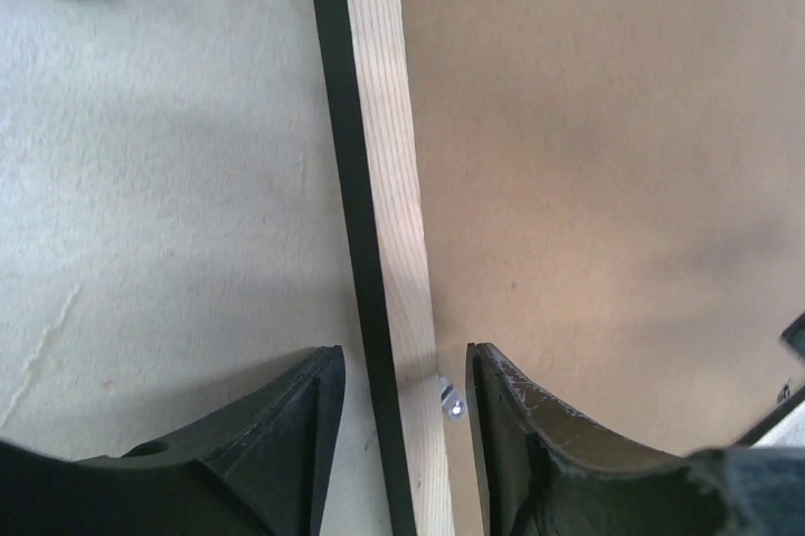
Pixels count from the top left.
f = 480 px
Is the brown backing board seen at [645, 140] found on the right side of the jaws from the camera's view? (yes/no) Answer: Yes
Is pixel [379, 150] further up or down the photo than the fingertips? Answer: Up
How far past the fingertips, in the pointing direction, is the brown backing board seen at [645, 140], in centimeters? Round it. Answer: Approximately 11 cm
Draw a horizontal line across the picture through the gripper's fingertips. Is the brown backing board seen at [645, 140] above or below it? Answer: Above
